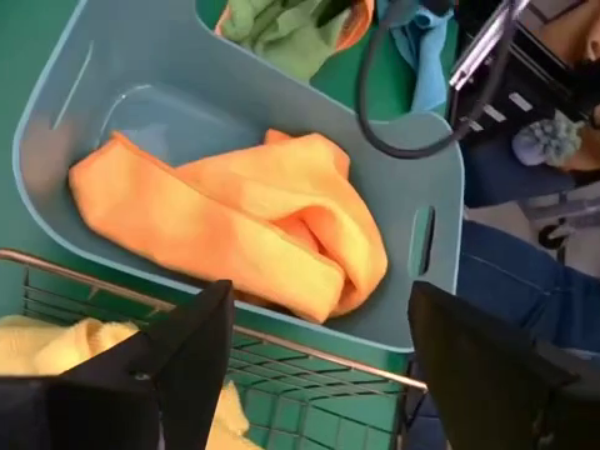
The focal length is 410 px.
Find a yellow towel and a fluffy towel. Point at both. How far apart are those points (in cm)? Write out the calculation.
Yellow towel: pixel (23, 348), depth ≈ 20.4 cm
Fluffy towel: pixel (250, 218), depth ≈ 29.0 cm
Gap in the image plane ≈ 13.0 cm
Depth gap = 29.0 − 20.4 = 8.6 cm
Total distance = √(gap in the image plane² + depth gap²) = √(13.0² + 8.6²) = 15.6 cm
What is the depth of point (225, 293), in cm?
9.6
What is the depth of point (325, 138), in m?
0.354
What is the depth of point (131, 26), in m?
0.252
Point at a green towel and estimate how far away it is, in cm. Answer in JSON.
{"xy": [273, 29], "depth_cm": 35.4}
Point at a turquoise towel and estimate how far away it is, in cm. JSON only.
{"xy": [420, 29], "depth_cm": 46.7}
